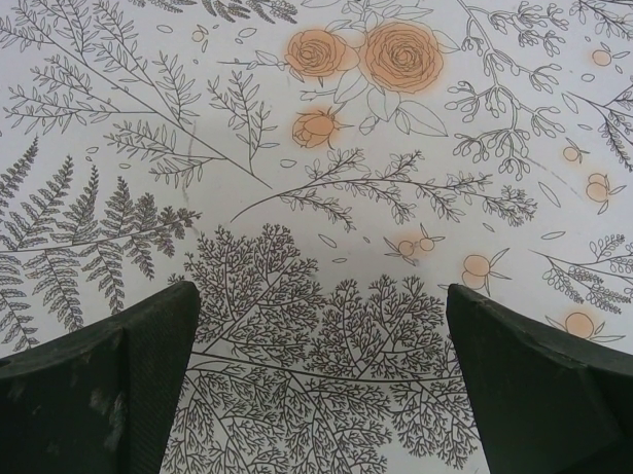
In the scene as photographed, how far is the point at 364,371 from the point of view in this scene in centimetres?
16.0

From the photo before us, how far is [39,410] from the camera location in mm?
67

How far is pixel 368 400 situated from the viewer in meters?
0.16

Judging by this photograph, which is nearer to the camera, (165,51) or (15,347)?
(15,347)

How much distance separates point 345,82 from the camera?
18.9 centimetres

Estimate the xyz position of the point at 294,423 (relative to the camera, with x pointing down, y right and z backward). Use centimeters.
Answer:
(7.2, -0.8, -15.5)

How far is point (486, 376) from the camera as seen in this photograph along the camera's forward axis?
0.11 meters

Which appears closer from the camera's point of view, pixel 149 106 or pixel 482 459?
pixel 482 459

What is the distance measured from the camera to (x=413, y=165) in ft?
0.59

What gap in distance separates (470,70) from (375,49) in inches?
1.84

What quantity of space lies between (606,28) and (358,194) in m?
0.15

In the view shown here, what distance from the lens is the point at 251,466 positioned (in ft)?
0.50

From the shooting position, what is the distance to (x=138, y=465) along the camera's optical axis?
0.333ft

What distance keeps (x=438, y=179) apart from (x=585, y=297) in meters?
0.08

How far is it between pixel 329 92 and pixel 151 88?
0.08 metres

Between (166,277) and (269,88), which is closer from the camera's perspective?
(166,277)

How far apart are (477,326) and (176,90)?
0.16 m

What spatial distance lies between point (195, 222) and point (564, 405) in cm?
14.5

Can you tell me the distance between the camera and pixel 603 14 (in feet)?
0.66

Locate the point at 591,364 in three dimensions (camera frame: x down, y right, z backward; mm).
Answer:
(23, 51, -73)

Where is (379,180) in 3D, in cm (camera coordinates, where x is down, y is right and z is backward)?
(-2.5, 2.8, -17.8)
